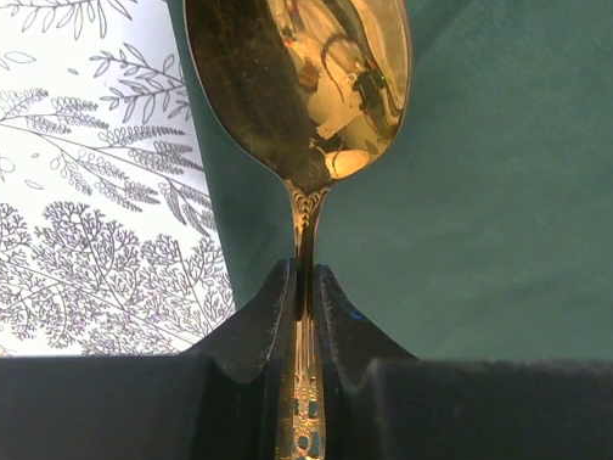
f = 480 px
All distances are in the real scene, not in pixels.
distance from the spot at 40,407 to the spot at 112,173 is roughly 5.6 inches
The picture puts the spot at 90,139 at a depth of 6.2 inches.
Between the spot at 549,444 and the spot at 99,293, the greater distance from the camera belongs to the spot at 99,293.
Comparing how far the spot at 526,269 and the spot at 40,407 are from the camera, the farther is the spot at 526,269.
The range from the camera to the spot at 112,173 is 6.4 inches.
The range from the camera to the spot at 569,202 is 6.3 inches.
